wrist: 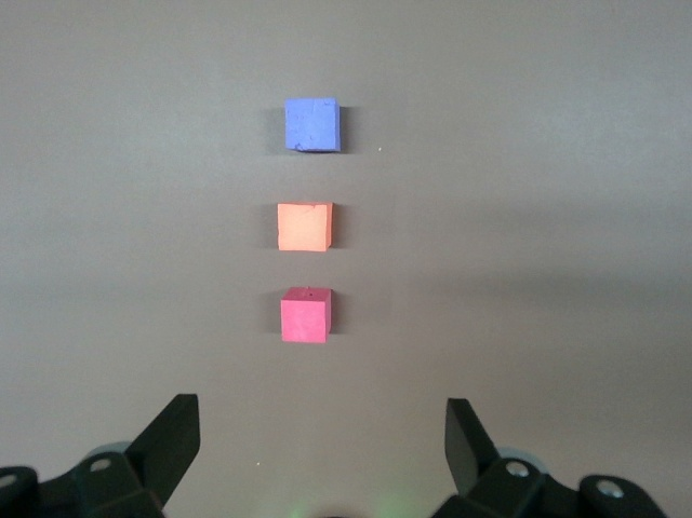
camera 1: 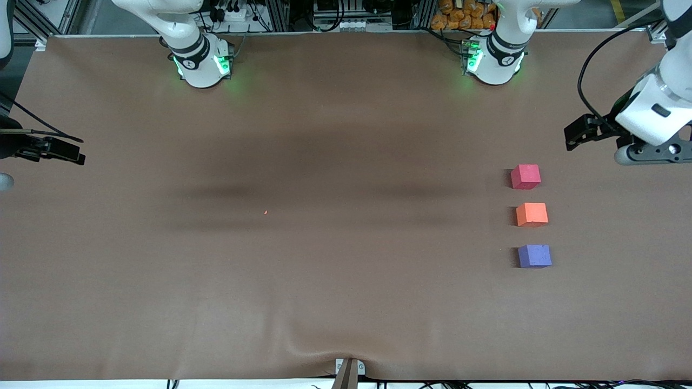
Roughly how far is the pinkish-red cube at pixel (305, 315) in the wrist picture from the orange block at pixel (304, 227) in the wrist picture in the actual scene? 118 mm.
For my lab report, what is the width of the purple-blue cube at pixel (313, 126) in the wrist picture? 67 mm.
